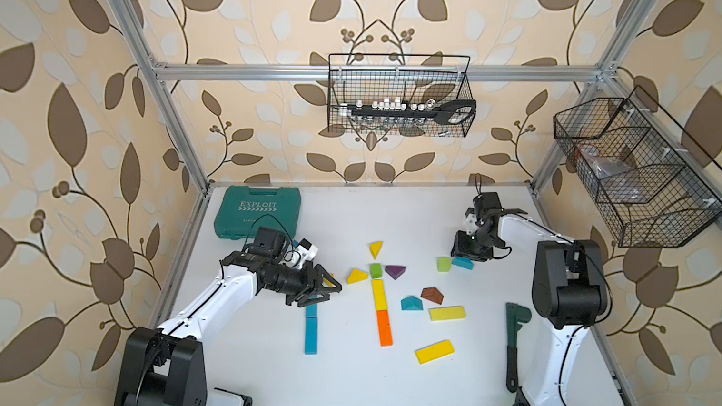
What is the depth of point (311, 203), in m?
1.208
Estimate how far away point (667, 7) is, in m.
0.768
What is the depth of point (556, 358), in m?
0.599
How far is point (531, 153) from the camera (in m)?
1.159
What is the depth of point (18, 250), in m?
0.580
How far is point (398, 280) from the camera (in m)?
1.003
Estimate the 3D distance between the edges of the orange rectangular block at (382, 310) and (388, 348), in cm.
9.5
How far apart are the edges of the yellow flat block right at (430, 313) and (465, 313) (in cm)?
9.3
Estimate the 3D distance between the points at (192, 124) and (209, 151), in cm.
10.2
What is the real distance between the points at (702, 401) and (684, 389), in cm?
3.4
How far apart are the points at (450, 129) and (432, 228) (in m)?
0.321
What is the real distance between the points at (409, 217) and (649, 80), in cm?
68.4
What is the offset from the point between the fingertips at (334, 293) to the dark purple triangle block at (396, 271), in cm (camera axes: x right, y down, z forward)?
16.6, -2.4, 17.9
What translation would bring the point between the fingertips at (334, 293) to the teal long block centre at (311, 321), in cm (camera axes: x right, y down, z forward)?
-6.6, 9.3, 10.3
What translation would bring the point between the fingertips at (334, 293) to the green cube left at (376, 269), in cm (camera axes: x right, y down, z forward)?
11.3, -2.7, 19.7
